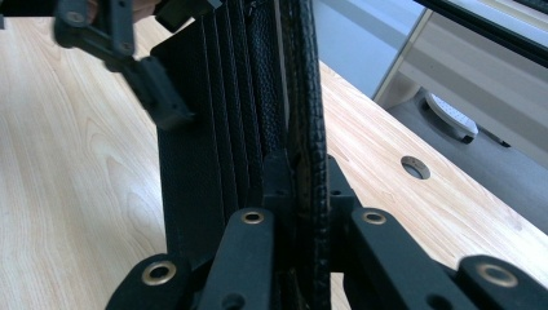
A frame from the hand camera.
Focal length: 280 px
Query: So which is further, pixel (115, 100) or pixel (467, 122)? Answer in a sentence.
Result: Pixel (467, 122) is more distant.
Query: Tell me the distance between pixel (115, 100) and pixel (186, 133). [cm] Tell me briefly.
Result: Looks like 24.8cm.
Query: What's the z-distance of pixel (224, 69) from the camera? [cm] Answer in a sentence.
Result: I'd say 17.1cm.
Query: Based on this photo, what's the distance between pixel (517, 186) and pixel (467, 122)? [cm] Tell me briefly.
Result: roughly 43.5cm
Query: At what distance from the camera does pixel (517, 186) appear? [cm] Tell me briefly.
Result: 150.8cm, roughly.
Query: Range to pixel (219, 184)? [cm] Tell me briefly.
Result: Estimated at 17.4cm.
